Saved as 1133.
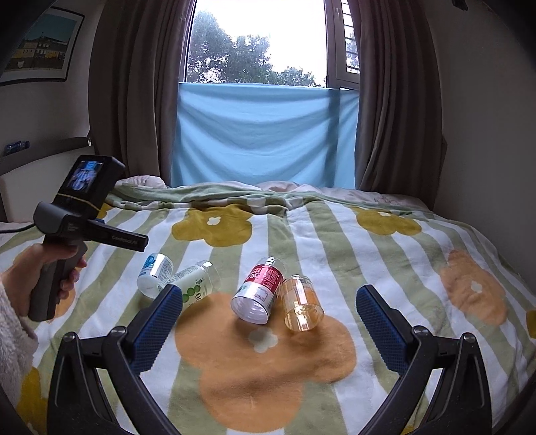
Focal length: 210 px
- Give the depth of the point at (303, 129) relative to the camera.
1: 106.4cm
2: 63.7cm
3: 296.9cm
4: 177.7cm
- 1: 106.4cm
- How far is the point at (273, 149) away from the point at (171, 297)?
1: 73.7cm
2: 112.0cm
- 2: 112.0cm
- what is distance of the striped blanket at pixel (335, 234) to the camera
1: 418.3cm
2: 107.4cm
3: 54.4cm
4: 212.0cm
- 3: 54.4cm
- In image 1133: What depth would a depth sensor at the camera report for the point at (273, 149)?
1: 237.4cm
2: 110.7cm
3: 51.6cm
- 2: 110.7cm
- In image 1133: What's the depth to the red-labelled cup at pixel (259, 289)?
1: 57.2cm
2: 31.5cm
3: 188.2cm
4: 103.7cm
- 2: 31.5cm
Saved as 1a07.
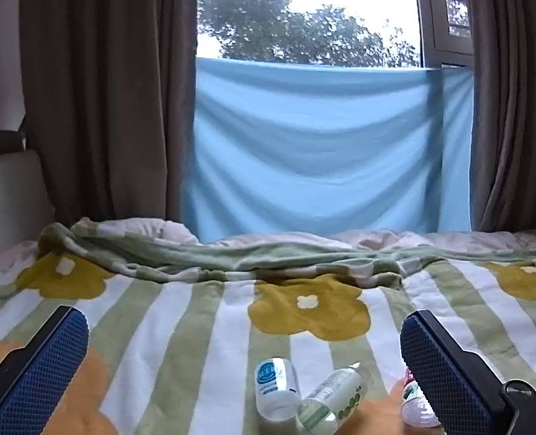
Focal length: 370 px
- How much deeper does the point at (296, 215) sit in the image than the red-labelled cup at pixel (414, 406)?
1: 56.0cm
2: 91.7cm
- 2: 91.7cm
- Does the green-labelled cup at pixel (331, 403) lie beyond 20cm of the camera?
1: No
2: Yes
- 2: Yes
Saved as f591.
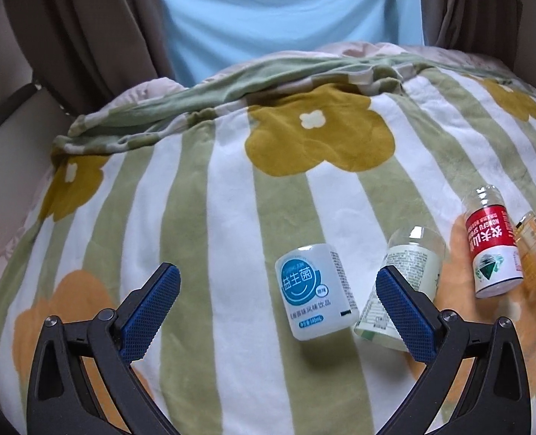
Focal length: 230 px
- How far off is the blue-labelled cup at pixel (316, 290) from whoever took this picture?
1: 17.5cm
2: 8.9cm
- 1: 17.5cm
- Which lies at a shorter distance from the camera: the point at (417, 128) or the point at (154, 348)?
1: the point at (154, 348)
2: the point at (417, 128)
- 1: the point at (154, 348)
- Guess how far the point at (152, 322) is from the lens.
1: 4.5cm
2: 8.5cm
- 2: 8.5cm
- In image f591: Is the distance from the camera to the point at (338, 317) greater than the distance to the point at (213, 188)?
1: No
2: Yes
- 1: No
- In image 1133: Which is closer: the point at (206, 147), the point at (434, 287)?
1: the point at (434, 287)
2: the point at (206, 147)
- 1: the point at (434, 287)
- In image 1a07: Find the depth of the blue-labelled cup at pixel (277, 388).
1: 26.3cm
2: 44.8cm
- 2: 44.8cm
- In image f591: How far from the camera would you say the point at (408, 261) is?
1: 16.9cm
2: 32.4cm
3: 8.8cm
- 1: 16.9cm
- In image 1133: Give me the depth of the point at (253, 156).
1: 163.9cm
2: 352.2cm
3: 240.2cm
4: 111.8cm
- 4: 111.8cm
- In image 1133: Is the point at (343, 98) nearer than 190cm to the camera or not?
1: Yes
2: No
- 1: Yes
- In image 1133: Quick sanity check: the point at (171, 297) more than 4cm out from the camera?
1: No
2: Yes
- 2: Yes
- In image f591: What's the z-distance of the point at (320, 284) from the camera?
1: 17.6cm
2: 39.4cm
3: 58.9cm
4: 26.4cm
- 1: 17.6cm
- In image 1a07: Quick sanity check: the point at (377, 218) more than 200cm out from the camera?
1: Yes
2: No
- 2: No
